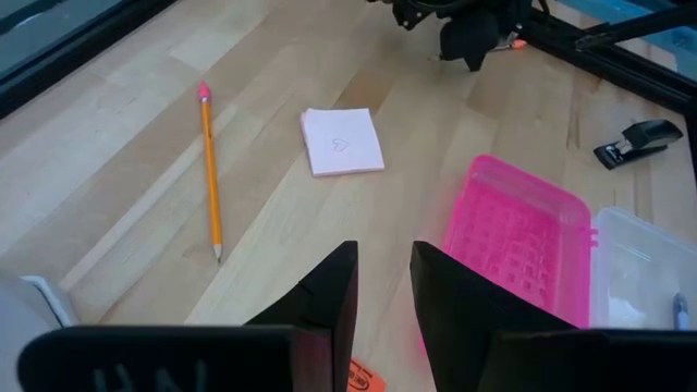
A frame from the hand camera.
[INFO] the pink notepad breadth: 7.5 centimetres.
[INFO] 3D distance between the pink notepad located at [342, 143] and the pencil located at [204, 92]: 15.5 centimetres.
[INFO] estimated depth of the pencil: 36.9 centimetres.
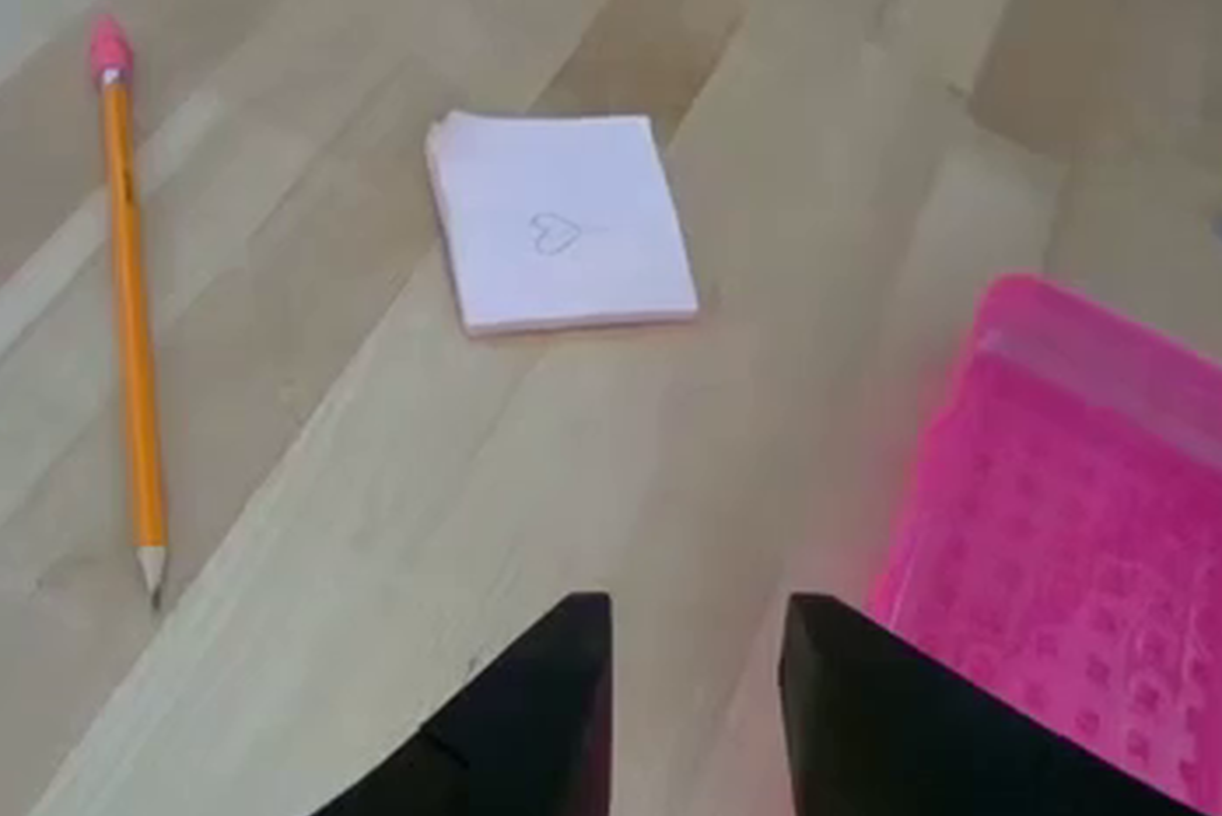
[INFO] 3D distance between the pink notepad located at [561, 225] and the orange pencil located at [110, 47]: 15.5 centimetres.
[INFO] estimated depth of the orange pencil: 36.0 centimetres.
